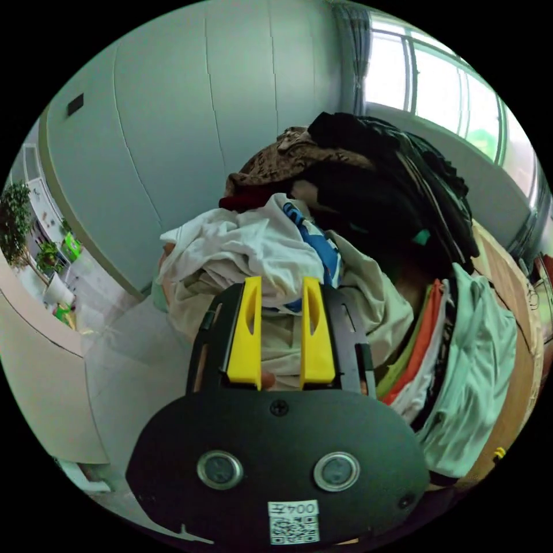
**Question:** Is the point at (319, 187) nearer the camera than the point at (240, 188), or is it the reverse?
**Answer:** point at (319, 187)

**Question:** Need depth of the point at (399, 396) from the camera. (in mm) Digits only.
**Answer:** 185

**Question:** Tell me how far it is between the point at (186, 361) and the point at (367, 212). (in mm) Digits only.
**Answer:** 1329

**Question:** which one closer to camera, the point at (367, 212) or the point at (245, 203)?
**Answer:** point at (367, 212)

**Question:** Guess how far the point at (414, 362) is from the lens. (in mm) Digits only.
**Answer:** 217

